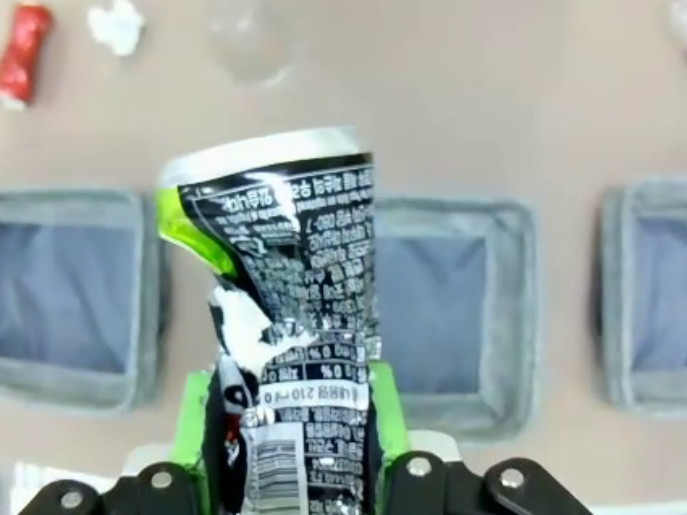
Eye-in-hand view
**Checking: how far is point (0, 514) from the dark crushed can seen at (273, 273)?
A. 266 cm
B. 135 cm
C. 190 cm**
C

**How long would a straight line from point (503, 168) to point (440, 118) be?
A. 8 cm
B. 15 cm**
A

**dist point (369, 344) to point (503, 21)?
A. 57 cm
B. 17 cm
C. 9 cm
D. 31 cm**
A

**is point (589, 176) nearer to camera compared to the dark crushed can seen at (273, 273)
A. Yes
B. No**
B

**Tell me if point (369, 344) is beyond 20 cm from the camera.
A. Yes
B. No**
B

